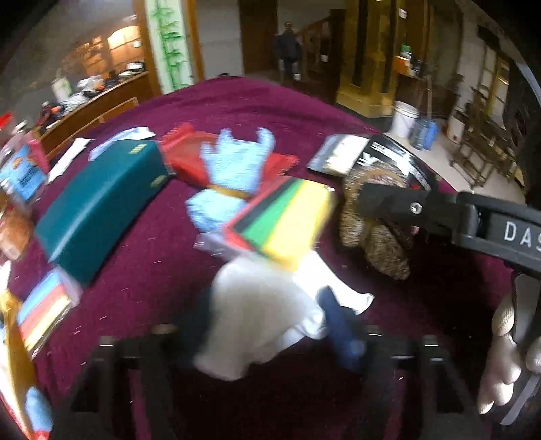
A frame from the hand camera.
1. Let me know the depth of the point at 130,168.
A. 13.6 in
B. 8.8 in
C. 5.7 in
C. 5.7 in
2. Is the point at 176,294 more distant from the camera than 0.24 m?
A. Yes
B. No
B. No
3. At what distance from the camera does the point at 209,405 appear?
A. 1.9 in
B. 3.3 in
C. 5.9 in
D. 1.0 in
B. 3.3 in
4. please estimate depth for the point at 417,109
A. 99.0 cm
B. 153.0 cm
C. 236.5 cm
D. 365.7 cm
B. 153.0 cm
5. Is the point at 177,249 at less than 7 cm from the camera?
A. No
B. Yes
A. No
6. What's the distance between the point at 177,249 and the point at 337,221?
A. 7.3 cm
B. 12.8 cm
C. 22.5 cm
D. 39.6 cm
B. 12.8 cm
